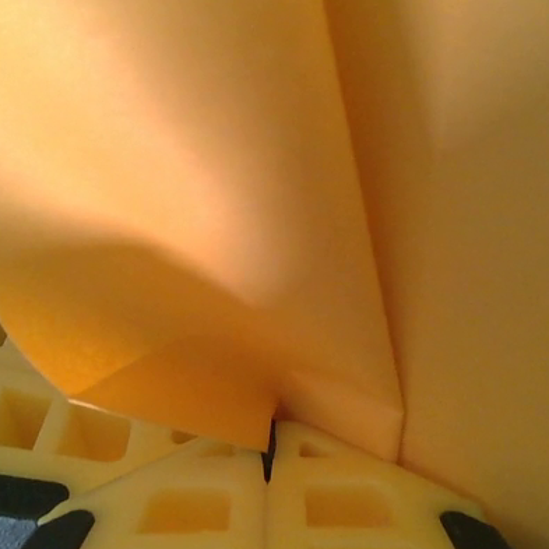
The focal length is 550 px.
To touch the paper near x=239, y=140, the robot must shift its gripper 4 millimetres left, 56 millimetres up and 7 millimetres back.
